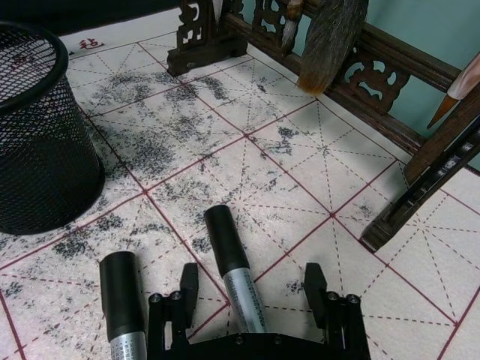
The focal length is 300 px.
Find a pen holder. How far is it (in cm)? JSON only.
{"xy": [37, 136], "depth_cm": 15.0}
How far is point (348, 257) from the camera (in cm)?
20.5
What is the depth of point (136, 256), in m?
0.191
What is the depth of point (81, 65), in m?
0.312
